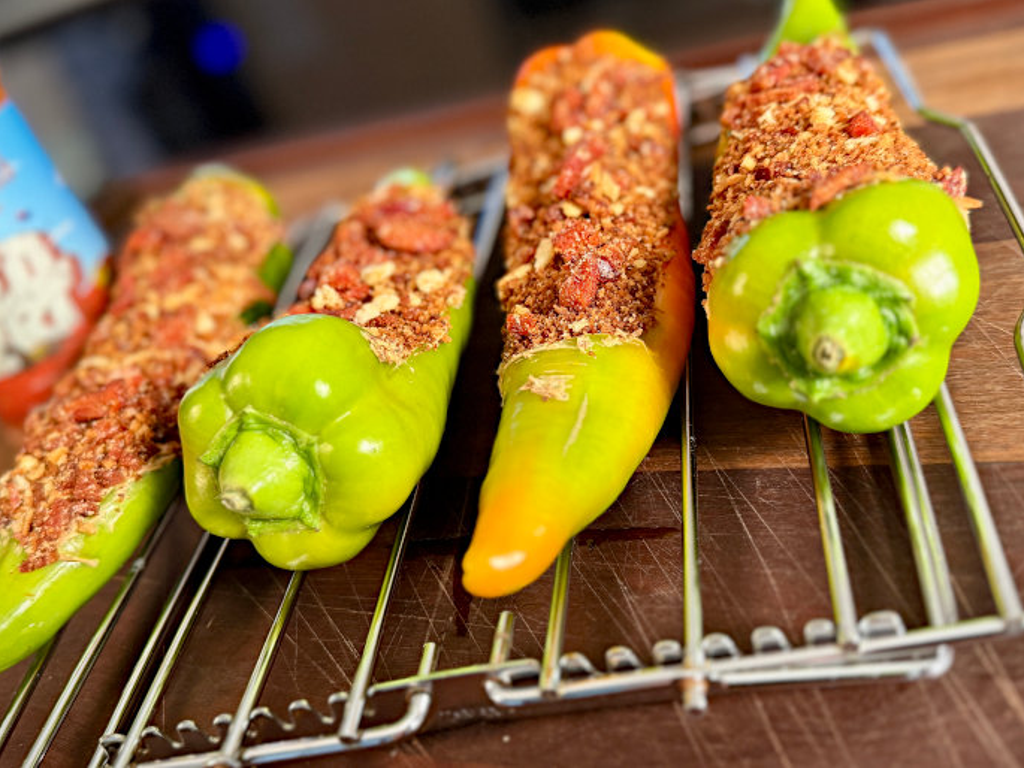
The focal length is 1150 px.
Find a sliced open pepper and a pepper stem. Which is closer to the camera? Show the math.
Sliced open pepper: pixel (583, 301), depth ≈ 27.2 cm
Pepper stem: pixel (837, 324), depth ≈ 21.9 cm
Depths: 21.9 < 27.2
Answer: pepper stem
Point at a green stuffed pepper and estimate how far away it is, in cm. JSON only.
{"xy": [112, 426], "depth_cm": 28.9}
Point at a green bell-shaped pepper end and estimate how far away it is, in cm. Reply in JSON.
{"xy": [314, 437], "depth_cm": 24.9}
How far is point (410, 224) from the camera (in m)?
0.32
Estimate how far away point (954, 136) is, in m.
0.34
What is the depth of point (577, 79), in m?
0.34
